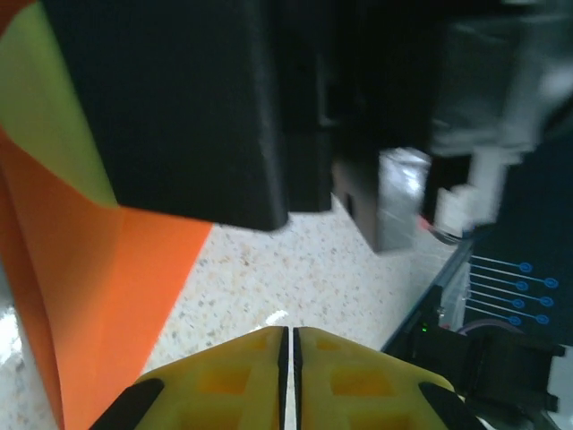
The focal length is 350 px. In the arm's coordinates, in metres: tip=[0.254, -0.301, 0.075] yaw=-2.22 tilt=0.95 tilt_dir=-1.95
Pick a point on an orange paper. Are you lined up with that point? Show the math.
Orange paper: pixel (98, 273)
Going straight down, the gripper lands at: (152, 278)
Error right in the image ≈ -0.019 m
Error up in the image ≈ 0.008 m
Image right, in the arm's axes = (cos(yaw), sin(yaw)) = (cos(-2.22), sin(-2.22)) = (-0.605, -0.797)
Image up, in the arm's axes = (-sin(yaw), cos(yaw)) = (0.797, -0.605)
Move = error right × image right + error up × image up = -0.019 × (-0.605, -0.797) + 0.008 × (0.797, -0.605) = (0.018, 0.010) m
Target = tip + move = (0.254, -0.301) + (0.018, 0.010) = (0.272, -0.291) m
Length of the move = √(0.018² + 0.010²) = 0.021 m
Lined up (within 0.02 m)? 0.021 ≥ 0.02, so no
